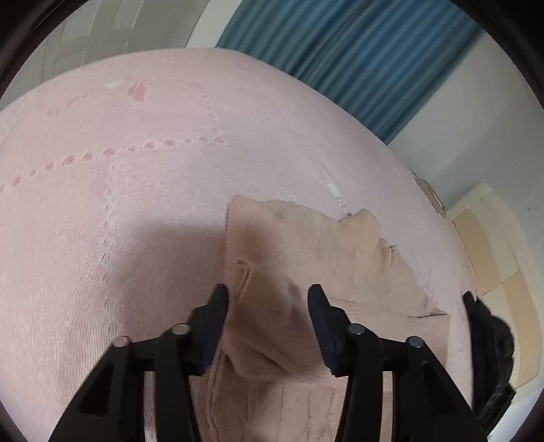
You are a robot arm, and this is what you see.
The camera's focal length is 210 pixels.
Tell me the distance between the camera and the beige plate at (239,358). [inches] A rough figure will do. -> not visible
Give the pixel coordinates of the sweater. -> (323,252)
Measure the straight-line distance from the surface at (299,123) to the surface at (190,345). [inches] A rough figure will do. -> about 20 in
